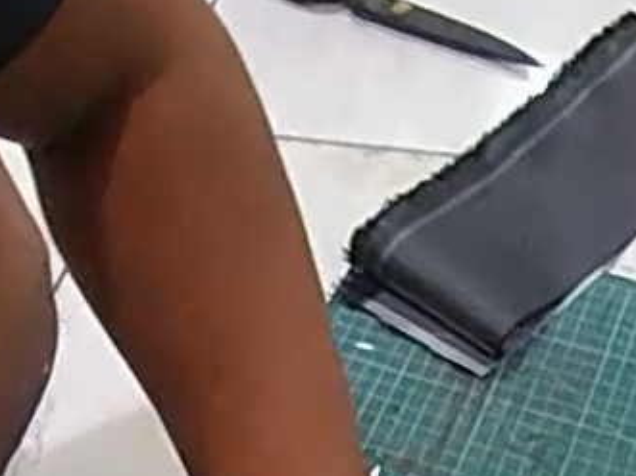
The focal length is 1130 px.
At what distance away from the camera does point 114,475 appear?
1.959 ft

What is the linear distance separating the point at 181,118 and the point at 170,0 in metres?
0.040

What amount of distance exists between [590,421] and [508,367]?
0.178ft

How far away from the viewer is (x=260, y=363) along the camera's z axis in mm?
375

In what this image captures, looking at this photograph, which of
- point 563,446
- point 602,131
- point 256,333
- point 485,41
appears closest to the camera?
point 256,333

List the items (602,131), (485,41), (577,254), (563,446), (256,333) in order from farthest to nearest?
(485,41) → (602,131) → (577,254) → (563,446) → (256,333)

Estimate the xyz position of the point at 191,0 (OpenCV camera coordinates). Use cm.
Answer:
(-4.3, -8.0, 39.3)

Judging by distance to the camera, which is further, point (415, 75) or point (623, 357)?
point (415, 75)

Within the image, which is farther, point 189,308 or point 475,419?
point 475,419

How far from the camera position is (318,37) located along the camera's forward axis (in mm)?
876

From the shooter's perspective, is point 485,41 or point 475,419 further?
point 485,41

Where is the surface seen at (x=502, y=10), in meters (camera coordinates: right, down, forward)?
(0.190, -0.233, 1.165)

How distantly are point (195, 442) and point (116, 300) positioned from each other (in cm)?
5.6

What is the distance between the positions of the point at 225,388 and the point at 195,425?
18mm

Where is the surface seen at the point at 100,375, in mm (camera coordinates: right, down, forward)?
(-113, 72, 598)

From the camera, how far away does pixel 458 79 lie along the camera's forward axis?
0.819 m

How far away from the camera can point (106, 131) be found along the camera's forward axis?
0.399 metres

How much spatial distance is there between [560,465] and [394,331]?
0.124m

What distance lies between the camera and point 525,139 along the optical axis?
0.703 meters

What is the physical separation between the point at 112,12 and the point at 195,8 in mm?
28

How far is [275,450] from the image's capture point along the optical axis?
0.365 metres

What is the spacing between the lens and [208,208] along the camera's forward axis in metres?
0.378

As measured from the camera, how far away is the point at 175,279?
378mm
